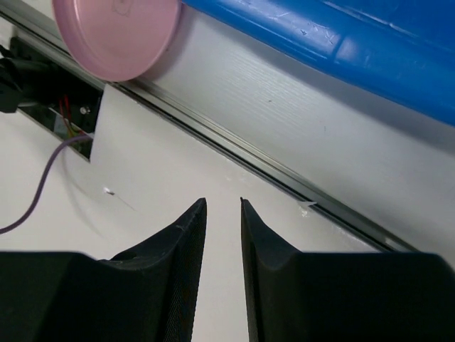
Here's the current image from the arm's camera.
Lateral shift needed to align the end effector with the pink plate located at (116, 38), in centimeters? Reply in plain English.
Maybe 14.8 cm left.

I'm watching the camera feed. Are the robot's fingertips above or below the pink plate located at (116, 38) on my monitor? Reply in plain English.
The robot's fingertips appear below the pink plate located at (116, 38) in the picture.

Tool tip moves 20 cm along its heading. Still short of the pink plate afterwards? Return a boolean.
true

